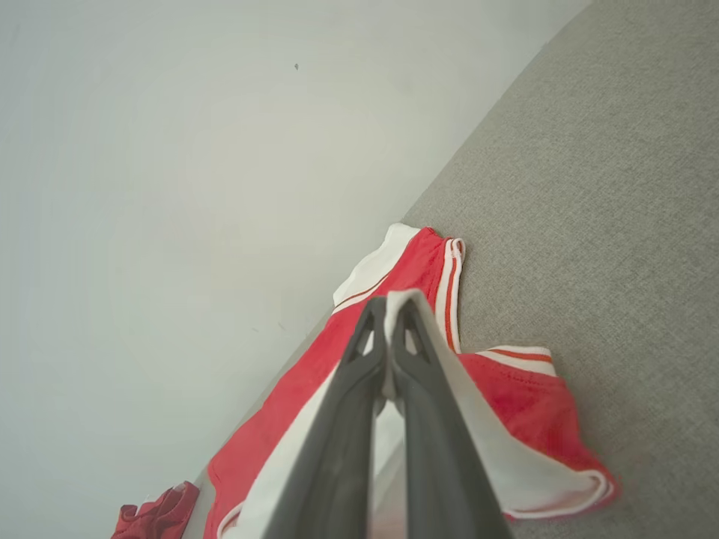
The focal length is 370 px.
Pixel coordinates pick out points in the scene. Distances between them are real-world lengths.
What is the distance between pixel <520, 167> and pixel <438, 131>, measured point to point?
28.6 cm
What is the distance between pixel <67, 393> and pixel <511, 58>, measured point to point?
95.4 cm
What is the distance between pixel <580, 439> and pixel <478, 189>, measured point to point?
21.5 cm
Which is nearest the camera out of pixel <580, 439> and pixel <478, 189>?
pixel <580, 439>
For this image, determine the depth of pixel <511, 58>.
48.5 cm
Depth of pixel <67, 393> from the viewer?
74.2 cm
